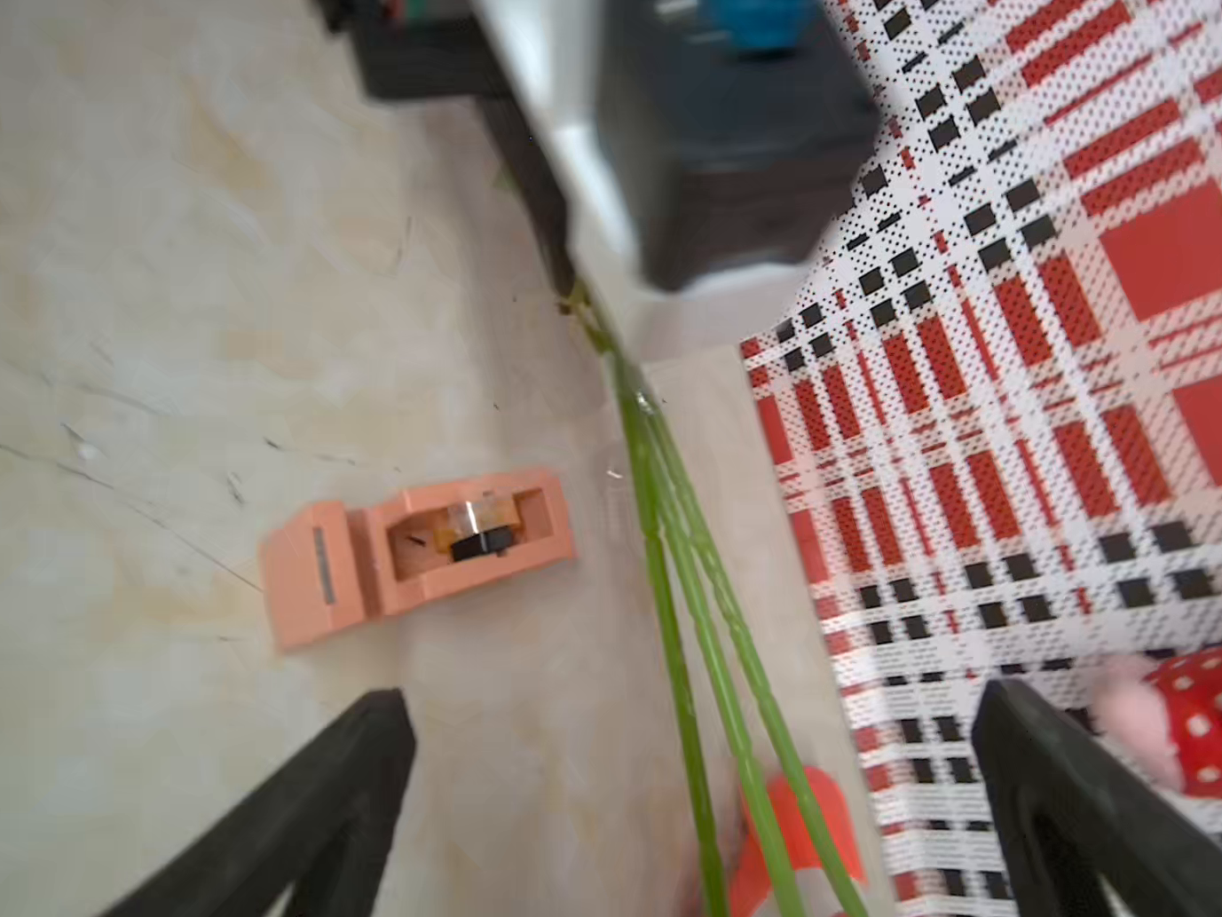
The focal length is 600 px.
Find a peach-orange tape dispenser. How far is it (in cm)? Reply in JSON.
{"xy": [353, 565], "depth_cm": 21.6}
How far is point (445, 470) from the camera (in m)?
0.319
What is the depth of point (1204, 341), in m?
0.403
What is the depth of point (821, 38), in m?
0.096
